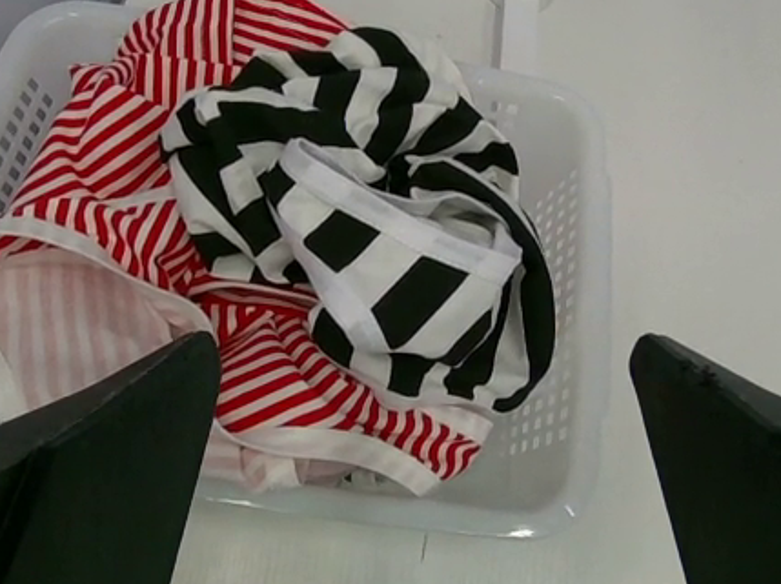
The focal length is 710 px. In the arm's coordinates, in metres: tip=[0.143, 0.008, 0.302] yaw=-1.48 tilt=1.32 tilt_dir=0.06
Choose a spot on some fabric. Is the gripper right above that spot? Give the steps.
Fabric: at (339, 170)
Spot straight below the gripper: (387, 478)
Offset right in the picture ~ -0.028 m
Offset up in the picture ~ 0.115 m
Picture right, in the arm's axes = (cos(yaw), sin(yaw)) = (cos(-1.48), sin(-1.48)) = (0.091, -0.996)
Picture up, in the arm's axes = (-sin(yaw), cos(yaw)) = (0.996, 0.091)
Move = offset right * picture right + offset up * picture up = -0.028 * (0.091, -0.996) + 0.115 * (0.996, 0.091) = (0.112, 0.038) m
Goal = tip + move = (0.143, 0.008) + (0.112, 0.038) = (0.255, 0.046) m
Length of the move = sqrt(0.112**2 + 0.038**2) = 0.118 m
Lined up (within 0.02 m)? 0.118 >= 0.02, so no
